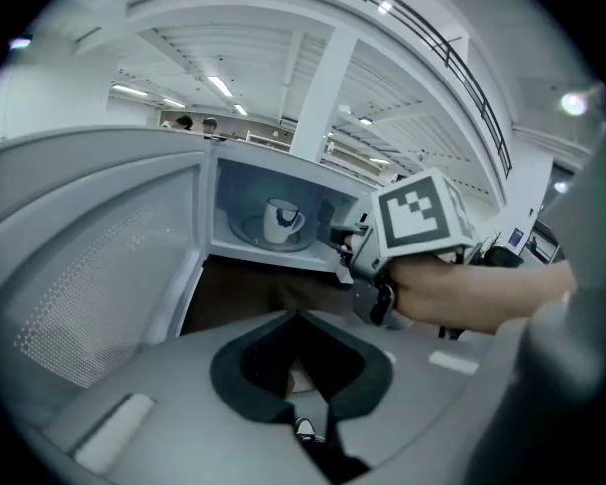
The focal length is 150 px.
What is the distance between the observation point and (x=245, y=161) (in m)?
0.216

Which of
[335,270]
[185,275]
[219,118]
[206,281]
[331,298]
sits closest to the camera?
[185,275]

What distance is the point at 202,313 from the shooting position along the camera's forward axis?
20.1 centimetres

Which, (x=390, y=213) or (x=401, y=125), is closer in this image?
(x=390, y=213)

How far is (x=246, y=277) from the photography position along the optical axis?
0.297 metres

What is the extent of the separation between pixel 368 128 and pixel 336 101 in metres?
0.398

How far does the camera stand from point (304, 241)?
16.50 inches

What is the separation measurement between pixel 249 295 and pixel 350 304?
226 millimetres

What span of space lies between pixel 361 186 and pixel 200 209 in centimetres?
28.9

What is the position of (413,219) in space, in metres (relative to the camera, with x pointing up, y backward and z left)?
(0.020, -0.114, -0.096)

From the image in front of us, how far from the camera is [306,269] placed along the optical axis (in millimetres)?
383

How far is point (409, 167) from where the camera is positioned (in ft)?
5.949

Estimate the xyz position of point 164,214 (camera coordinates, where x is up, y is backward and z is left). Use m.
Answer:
(0.029, -0.121, 0.144)

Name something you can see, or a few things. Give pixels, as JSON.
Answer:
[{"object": "glass plate", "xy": [242, 231]}]

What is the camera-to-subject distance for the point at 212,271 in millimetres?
273

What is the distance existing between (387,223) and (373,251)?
36mm

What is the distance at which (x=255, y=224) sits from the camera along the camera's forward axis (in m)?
0.411
